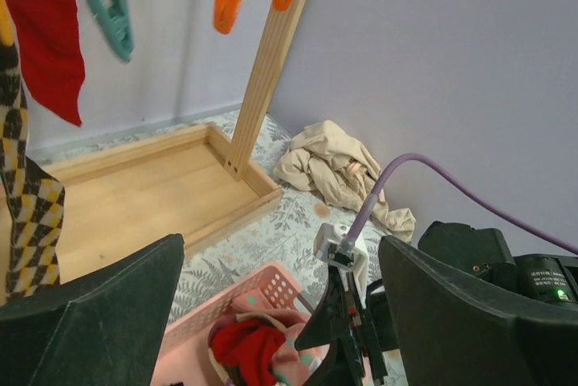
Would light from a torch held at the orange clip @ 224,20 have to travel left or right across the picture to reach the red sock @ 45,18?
Left
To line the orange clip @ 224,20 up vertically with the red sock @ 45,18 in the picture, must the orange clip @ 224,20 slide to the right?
No
